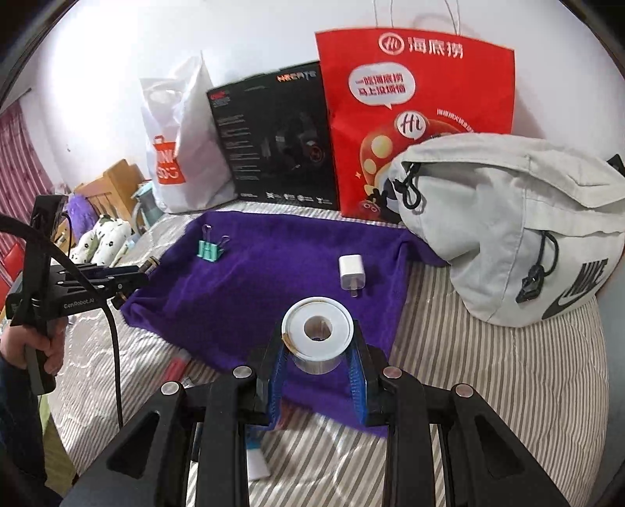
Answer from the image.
Query: the depth at the point at (134,295)?
1) 75 centimeters
2) 45 centimeters
3) 16 centimeters
4) 27 centimeters
Result: 4
Query: the depth at the point at (295,226)?
1) 4 centimeters
2) 8 centimeters
3) 32 centimeters
4) 16 centimeters
Result: 3
Query: the depth at the point at (296,119)?
1) 9 centimeters
2) 16 centimeters
3) 5 centimeters
4) 29 centimeters
Result: 4
Query: the depth at the point at (250,452)?
1) 57 centimeters
2) 115 centimeters
3) 28 centimeters
4) 14 centimeters
Result: 4
Query: the depth at the point at (279,176)?
1) 38 centimeters
2) 68 centimeters
Result: 1
Query: the depth at the point at (269,254)?
1) 22 centimeters
2) 33 centimeters
3) 15 centimeters
4) 49 centimeters
Result: 2
